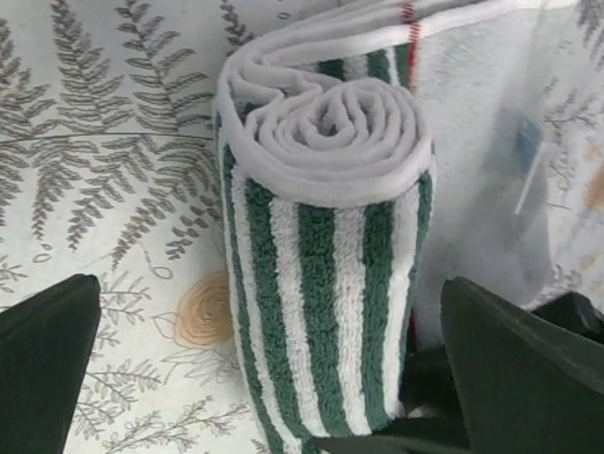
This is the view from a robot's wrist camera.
**Question:** I want to know the distance between the gripper fingertips and the towel at 370,87. [metres] Format: JSON
**Answer:** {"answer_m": 0.073}

